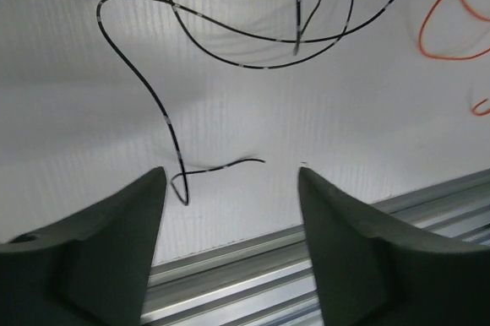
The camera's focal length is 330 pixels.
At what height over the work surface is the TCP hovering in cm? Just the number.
5.7
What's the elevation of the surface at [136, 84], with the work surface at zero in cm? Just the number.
0.0
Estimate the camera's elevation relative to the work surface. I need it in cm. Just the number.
18.0
